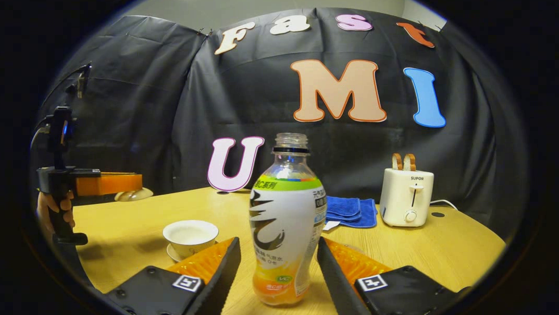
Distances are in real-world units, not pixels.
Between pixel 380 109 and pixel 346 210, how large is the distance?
1.509 feet

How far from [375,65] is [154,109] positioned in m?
1.179

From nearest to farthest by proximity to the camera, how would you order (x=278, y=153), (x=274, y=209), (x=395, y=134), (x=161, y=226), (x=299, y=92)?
(x=274, y=209), (x=278, y=153), (x=161, y=226), (x=395, y=134), (x=299, y=92)

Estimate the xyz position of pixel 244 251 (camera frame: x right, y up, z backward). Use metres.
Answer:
(-0.067, -0.200, -0.266)

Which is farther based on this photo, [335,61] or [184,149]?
[184,149]

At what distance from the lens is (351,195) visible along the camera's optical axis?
64.2cm

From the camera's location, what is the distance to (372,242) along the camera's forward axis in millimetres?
283

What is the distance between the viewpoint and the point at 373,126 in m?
0.579

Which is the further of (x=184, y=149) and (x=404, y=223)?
(x=184, y=149)

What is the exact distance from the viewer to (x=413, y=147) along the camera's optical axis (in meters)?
0.523

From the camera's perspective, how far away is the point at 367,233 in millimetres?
333

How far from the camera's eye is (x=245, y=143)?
2.705 feet

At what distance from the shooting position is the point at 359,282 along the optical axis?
5.6 centimetres

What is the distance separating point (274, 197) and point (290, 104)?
659mm

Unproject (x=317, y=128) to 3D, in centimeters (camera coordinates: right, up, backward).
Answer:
(15.5, 13.5, -66.2)

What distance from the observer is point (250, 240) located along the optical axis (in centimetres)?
31.2

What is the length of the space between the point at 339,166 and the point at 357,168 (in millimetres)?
73

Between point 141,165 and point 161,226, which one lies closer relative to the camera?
point 161,226

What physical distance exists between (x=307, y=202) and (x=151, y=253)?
12.17 inches

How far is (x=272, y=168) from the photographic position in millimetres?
124

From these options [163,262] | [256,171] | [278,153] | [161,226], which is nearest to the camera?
[278,153]

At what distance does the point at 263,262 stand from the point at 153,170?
98.0 cm

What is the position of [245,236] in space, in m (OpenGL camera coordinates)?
(-0.077, -0.197, -0.327)
